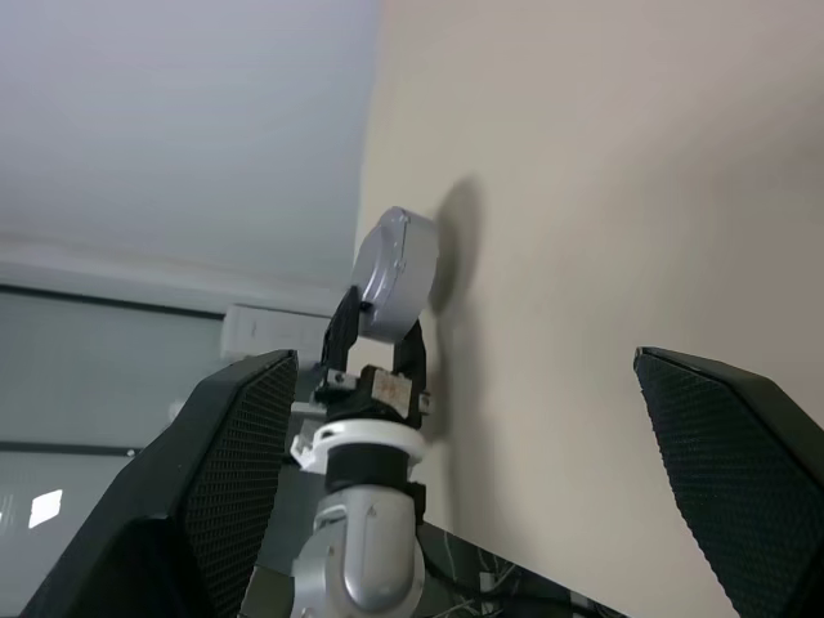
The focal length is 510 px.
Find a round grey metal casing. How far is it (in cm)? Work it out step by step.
Pixel: (393, 273)
Edge pixels: (373, 339), (412, 213)
Size in pixels = sqrt((412 - 373)**2 + (339 - 213)**2) = 132 px
True size ~ 8.6 cm
Depth = focal length * true size / size in pixels = 510 * 8.6 / 132 = 33.2 cm
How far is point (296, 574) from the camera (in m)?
0.251
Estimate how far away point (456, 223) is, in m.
0.370
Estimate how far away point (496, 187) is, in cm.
31.9
